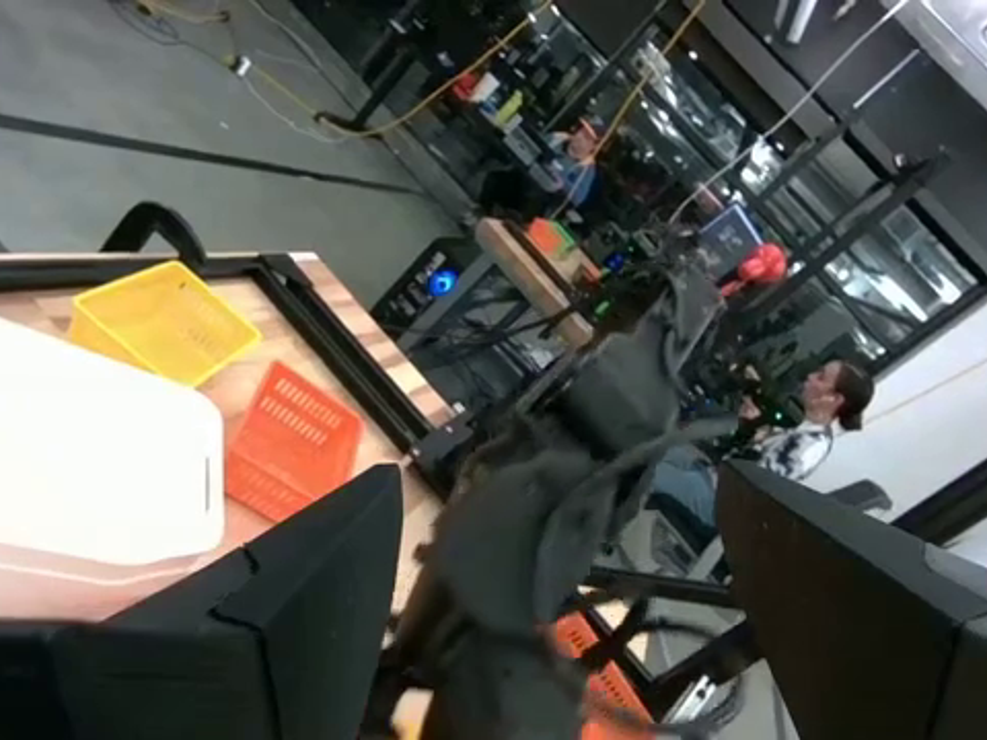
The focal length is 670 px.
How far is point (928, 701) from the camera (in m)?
0.060
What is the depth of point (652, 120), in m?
4.222
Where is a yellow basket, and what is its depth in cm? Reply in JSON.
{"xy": [151, 319], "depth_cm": 64.1}
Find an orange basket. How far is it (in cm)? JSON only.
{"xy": [293, 449], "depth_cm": 65.0}
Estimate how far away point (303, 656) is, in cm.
6.7
